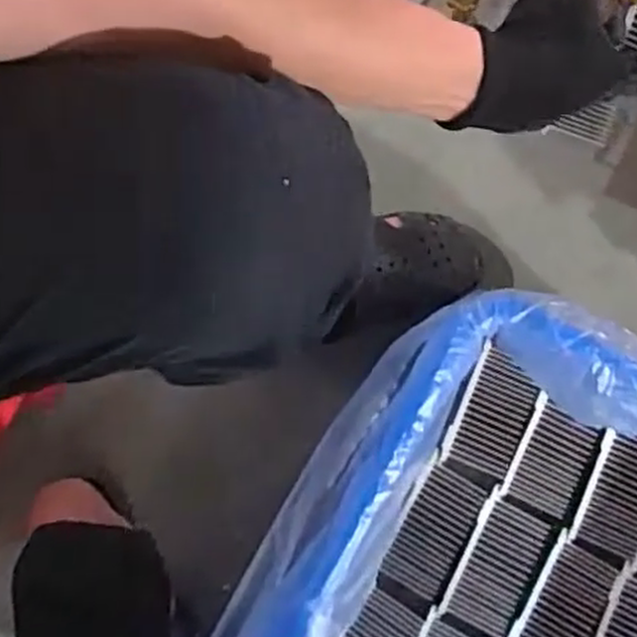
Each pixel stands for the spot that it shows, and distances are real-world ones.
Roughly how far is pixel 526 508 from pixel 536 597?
0.065 meters

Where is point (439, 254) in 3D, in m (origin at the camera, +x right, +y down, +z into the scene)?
(0.116, -0.063, 0.735)

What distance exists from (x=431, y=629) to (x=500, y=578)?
66 millimetres

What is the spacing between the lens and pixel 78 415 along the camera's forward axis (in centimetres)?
82.0

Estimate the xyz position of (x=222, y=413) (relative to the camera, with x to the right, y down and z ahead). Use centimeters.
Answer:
(-9.7, 9.3, 82.2)

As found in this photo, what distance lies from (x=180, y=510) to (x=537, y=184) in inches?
18.97

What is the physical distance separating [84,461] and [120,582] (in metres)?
0.207

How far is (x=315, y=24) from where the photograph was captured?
13.41 inches

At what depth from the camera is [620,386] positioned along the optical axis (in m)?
0.512

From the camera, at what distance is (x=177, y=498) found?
796mm

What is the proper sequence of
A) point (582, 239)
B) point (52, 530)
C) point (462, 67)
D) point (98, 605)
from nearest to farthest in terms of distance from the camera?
point (462, 67), point (98, 605), point (52, 530), point (582, 239)

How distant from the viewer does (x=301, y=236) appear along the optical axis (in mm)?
316

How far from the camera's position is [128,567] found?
64.8 cm

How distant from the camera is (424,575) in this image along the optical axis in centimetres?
63.7

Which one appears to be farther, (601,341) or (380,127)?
(380,127)

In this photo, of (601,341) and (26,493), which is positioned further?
(26,493)

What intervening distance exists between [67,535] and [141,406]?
17.4 cm

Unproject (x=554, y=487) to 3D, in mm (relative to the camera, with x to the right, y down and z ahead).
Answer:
(188, 131, 635)

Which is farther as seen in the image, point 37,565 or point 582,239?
point 582,239

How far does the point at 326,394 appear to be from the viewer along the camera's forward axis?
0.813 metres

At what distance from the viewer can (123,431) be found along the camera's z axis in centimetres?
81.9

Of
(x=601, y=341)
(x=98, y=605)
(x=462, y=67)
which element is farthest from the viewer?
(x=98, y=605)

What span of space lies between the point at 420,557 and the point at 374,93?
0.394 m
